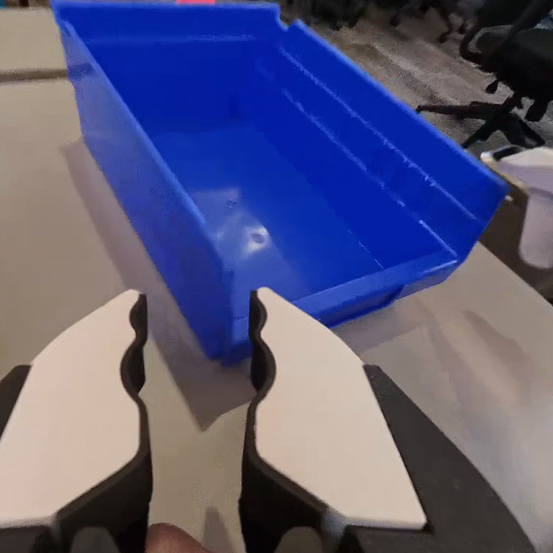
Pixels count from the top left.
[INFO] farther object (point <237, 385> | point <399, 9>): point <399, 9>
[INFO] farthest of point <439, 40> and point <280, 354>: point <439, 40>
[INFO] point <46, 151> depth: 339 millimeters
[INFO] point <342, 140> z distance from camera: 379 millimeters
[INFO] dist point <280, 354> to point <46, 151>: 346 millimeters
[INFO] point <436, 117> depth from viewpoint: 2443 millimeters
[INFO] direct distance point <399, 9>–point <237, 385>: 3673 millimeters
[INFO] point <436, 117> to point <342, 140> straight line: 2300 millimeters
